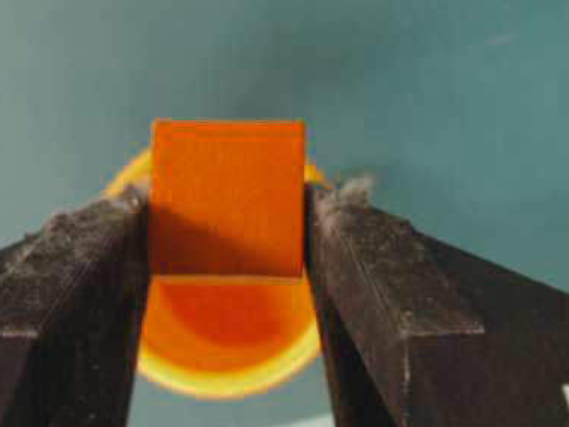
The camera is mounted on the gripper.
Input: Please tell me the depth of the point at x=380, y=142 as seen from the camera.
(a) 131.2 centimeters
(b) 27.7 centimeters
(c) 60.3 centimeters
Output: (b) 27.7 centimeters
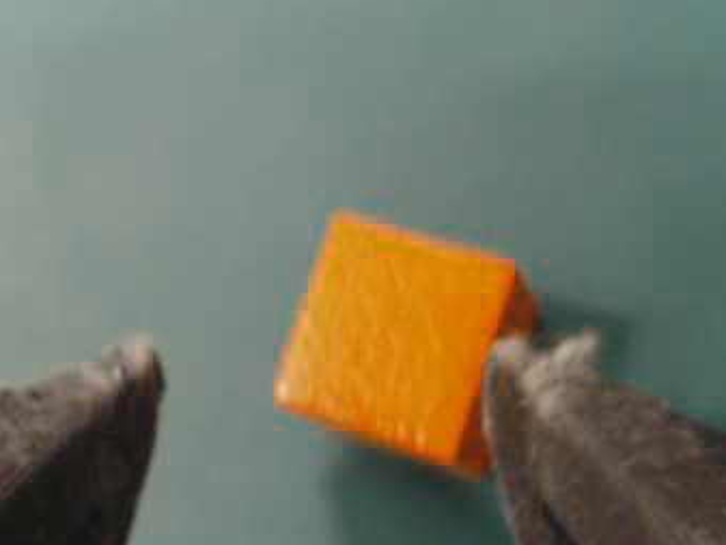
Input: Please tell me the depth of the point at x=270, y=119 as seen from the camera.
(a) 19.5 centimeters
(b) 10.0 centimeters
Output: (a) 19.5 centimeters
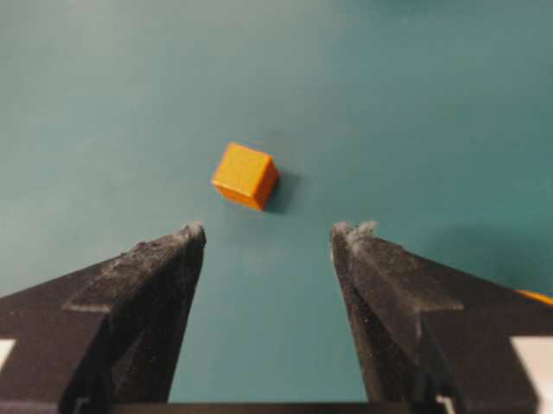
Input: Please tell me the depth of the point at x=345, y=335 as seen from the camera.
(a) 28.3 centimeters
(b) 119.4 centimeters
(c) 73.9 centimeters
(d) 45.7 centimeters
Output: (a) 28.3 centimeters
